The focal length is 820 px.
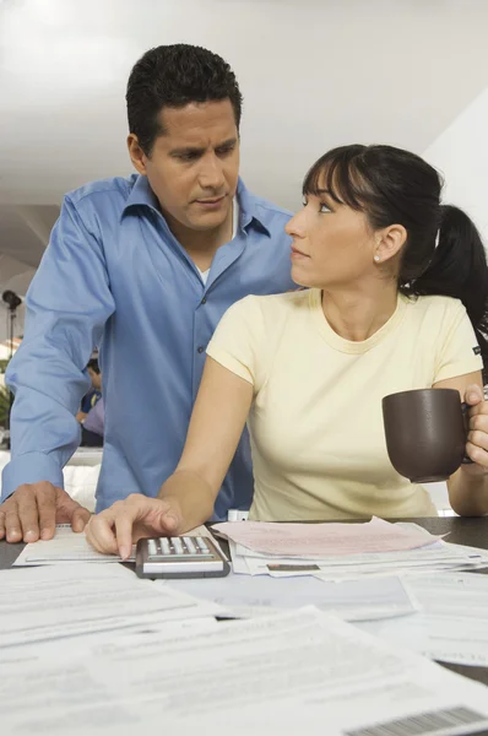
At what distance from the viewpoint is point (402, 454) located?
41.8 inches

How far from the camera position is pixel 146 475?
6.01 ft

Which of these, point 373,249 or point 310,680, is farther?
point 373,249

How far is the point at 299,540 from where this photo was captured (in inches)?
40.9

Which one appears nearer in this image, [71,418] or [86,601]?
[86,601]

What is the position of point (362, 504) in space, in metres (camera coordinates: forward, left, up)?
(1.40, -0.20, -0.23)

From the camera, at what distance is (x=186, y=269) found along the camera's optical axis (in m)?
1.81

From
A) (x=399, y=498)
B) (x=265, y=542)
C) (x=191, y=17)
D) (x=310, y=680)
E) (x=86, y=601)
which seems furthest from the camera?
(x=191, y=17)

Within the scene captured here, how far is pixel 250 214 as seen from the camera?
6.14ft

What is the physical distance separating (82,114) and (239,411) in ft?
15.0

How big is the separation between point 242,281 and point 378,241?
0.40 meters

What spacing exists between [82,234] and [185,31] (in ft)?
9.74

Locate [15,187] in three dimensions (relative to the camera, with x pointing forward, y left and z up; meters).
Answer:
(7.26, 2.03, 1.61)

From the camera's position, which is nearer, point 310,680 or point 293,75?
point 310,680

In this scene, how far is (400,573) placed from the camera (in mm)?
862

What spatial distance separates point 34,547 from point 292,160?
567 cm

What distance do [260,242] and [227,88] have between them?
35 cm

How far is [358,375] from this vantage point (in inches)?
57.0

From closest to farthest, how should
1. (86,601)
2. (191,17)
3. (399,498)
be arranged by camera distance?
(86,601) → (399,498) → (191,17)

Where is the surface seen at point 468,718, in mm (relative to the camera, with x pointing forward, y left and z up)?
(452, -125, -194)

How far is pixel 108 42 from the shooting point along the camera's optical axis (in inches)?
178

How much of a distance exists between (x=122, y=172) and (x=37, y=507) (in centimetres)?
578

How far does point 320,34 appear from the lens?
426cm
